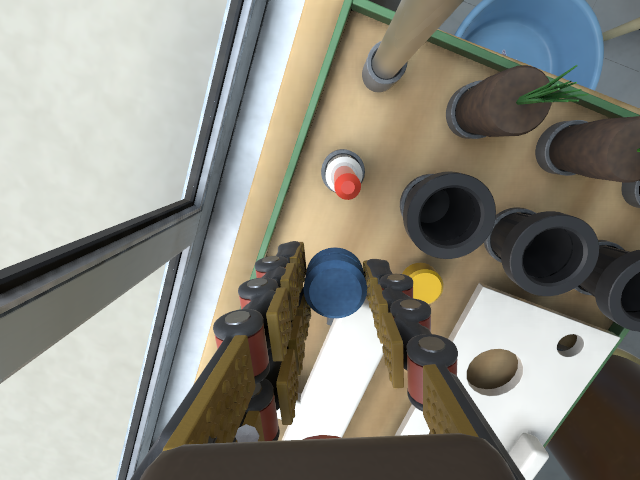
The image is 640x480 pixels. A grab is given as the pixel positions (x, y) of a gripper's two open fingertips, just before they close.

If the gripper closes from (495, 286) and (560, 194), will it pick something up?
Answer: Yes

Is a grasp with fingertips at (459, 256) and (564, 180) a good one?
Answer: No

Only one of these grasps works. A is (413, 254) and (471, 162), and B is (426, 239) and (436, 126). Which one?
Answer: A

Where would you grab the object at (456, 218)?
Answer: [[403, 251], [469, 159]]

